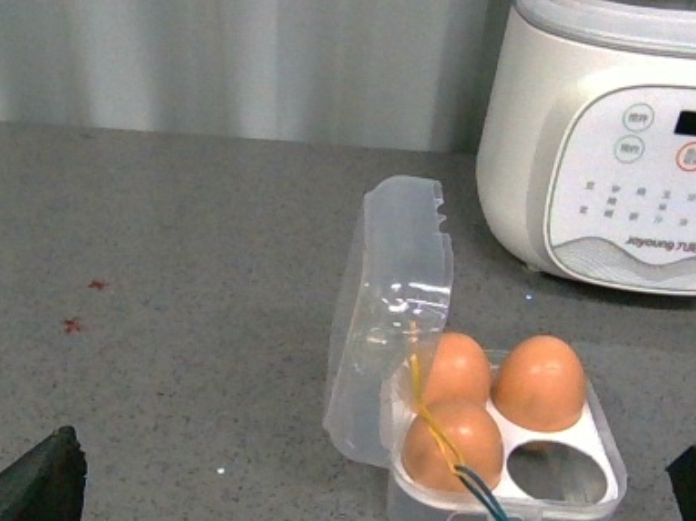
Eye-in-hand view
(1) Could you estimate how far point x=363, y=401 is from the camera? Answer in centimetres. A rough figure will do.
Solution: 28 centimetres.
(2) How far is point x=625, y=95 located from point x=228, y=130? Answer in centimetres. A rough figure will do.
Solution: I get 41 centimetres.
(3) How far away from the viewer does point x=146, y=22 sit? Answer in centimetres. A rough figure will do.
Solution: Estimated at 67 centimetres.
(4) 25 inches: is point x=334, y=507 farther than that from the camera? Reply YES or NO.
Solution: NO
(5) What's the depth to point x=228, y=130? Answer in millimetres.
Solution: 721 millimetres from the camera.
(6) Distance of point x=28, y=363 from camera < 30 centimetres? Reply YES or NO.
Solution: NO
